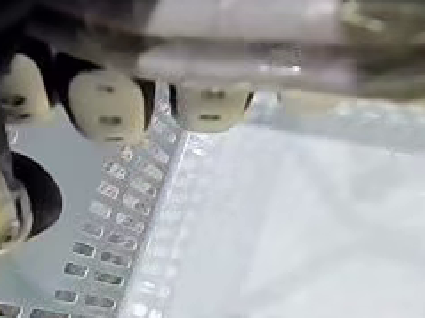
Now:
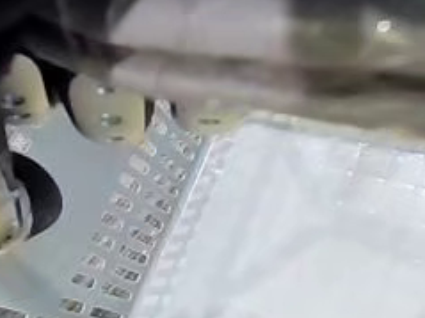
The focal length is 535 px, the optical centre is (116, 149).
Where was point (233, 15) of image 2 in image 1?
moved
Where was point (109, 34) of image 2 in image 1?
moved
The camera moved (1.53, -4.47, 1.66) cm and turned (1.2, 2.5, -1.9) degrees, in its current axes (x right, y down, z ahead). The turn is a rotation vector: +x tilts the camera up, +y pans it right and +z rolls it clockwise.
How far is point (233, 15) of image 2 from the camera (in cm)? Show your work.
Match in image 1: it moved, so can't triangulate
Depth ≈ 5.8 cm
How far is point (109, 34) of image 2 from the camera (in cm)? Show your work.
Match in image 1: it moved, so can't triangulate
Depth ≈ 6.7 cm
